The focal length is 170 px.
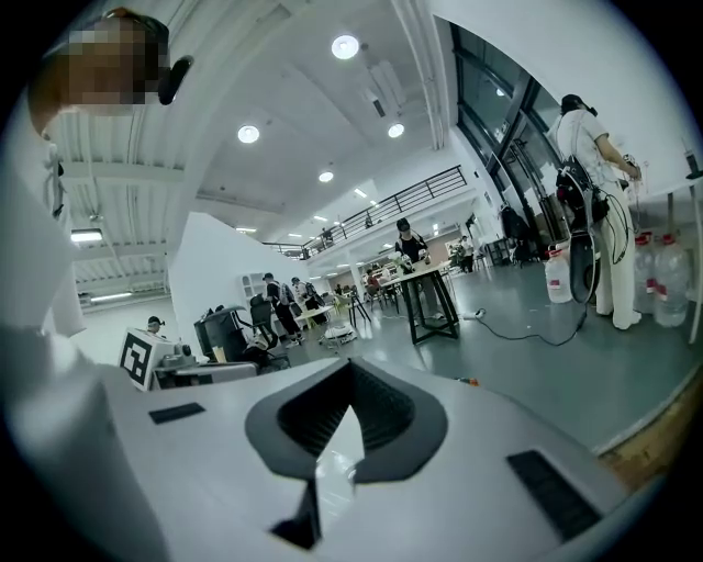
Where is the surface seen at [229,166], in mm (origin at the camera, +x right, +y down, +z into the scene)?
(-4104, -3575, 4140)

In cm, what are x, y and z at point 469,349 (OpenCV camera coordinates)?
(103.7, 67.7, 117.8)

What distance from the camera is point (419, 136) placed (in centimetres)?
466.4

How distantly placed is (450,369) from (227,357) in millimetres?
2720

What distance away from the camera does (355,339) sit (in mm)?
2515

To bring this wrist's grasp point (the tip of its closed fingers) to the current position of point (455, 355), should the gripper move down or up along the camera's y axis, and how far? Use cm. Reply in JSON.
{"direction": "down", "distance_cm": 66.5}

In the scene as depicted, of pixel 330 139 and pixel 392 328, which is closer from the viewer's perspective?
pixel 392 328

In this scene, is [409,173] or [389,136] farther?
[409,173]

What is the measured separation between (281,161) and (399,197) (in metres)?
4.647

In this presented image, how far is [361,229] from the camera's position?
6.864 m

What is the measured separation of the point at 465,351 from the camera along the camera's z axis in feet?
3.860

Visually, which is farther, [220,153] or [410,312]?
[220,153]

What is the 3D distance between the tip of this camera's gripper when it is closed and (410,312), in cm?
176.6

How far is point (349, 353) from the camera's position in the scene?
2021 mm

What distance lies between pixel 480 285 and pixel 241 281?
5367 millimetres

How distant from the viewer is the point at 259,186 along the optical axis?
5746mm

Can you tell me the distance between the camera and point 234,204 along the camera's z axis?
5.939 m

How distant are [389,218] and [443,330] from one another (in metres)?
5.238

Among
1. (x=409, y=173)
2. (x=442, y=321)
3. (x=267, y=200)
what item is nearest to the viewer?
(x=442, y=321)

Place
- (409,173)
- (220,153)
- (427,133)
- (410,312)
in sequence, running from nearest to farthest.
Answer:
(410,312), (220,153), (427,133), (409,173)

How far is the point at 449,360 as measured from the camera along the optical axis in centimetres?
115.4

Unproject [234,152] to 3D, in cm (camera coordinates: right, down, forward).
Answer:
(-364.6, -377.1, 374.9)

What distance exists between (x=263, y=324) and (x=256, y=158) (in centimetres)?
556.3

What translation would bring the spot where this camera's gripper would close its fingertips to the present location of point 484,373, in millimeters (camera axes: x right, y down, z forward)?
(917, 637, 720)

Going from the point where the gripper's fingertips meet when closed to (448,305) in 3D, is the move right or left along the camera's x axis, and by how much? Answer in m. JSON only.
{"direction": "right", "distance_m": 1.141}

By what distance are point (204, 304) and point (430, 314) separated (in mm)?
4124

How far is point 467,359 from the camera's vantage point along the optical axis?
41.89 inches
